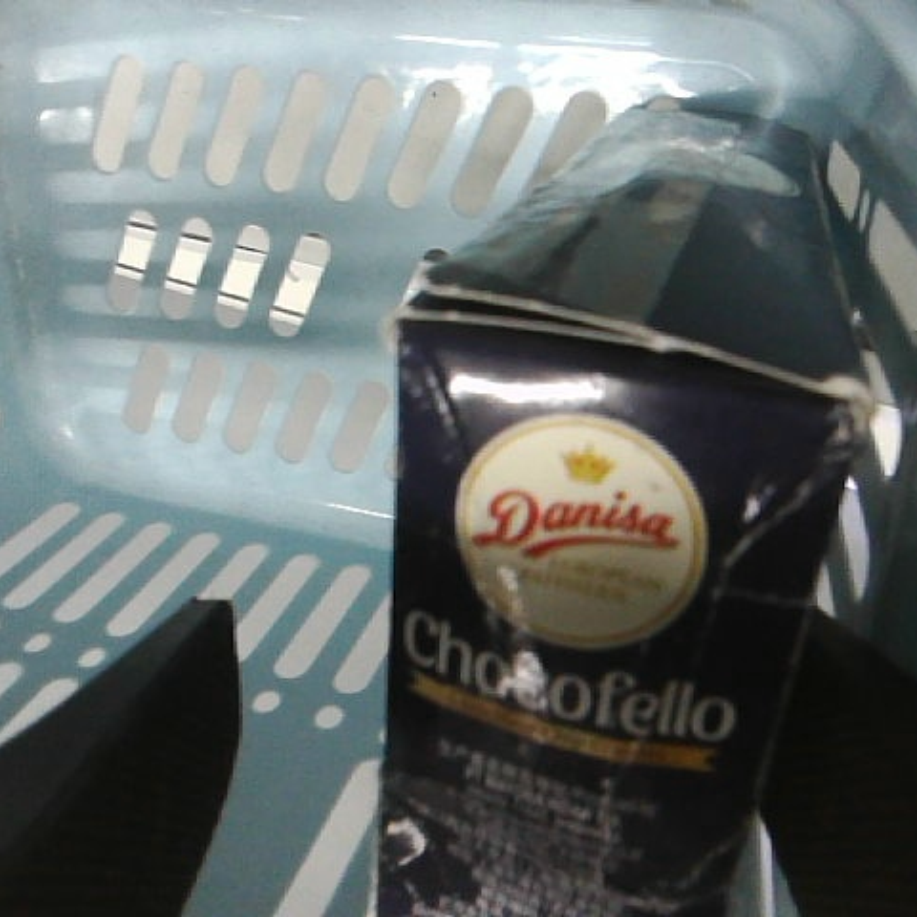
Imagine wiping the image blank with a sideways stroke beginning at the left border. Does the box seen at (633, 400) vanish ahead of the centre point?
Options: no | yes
no

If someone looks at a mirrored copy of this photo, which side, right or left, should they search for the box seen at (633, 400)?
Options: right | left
left

